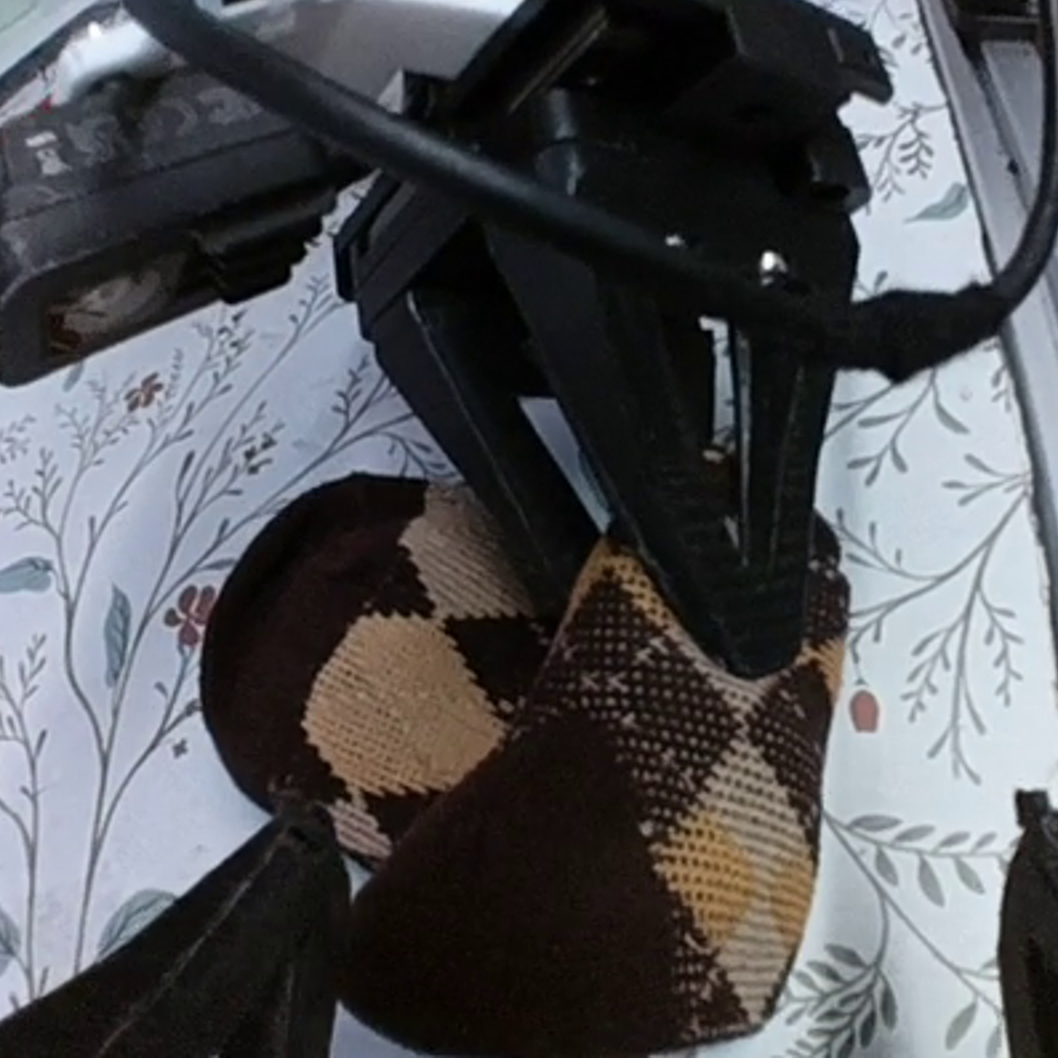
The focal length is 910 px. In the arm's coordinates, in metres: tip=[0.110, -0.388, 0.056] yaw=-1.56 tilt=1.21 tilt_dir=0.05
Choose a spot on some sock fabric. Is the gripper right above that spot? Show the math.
Sock fabric: pixel (374, 646)
Going straight down, the gripper lands at: (675, 879)
Error right in the image: about -0.054 m
Error up in the image: about 0.045 m
Image right, in the arm's axes = (cos(yaw), sin(yaw)) = (cos(-1.56), sin(-1.56)) = (0.011, -1.000)
Image up, in the arm's axes = (-sin(yaw), cos(yaw)) = (1.000, 0.011)
Move = error right * image right + error up * image up = -0.054 * (0.011, -1.000) + 0.045 * (1.000, 0.011) = (0.044, 0.054) m
New position = tip + move = (0.110, -0.388) + (0.044, 0.054) = (0.154, -0.334) m
Length of the move = sqrt(0.044^2 + 0.054^2) = 0.070 m
Lined up (within 0.02 m)? 0.070 >= 0.02, so no
